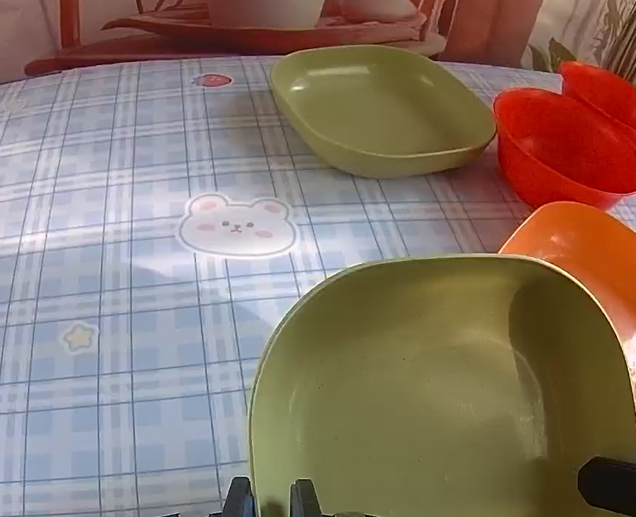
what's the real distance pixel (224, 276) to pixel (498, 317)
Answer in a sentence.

In the real scene, pixel (224, 276) and pixel (498, 317) are separated by 149mm, point to point.

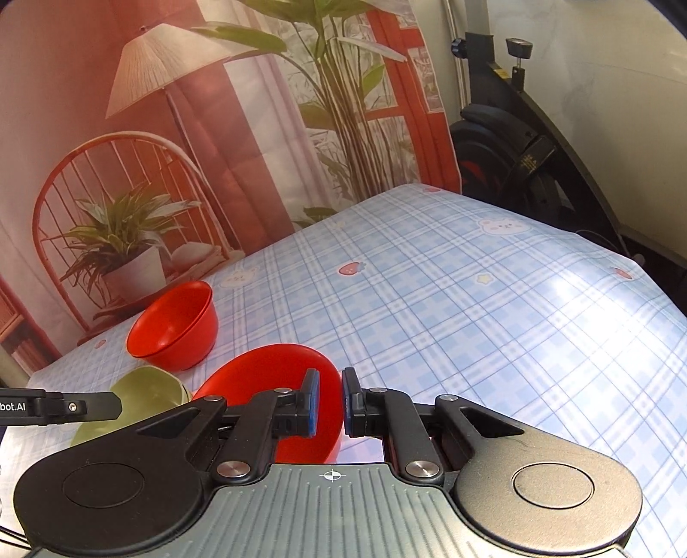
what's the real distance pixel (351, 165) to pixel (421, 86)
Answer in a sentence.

In the real scene, pixel (351, 165) and pixel (421, 86) are separated by 223mm, point to point.

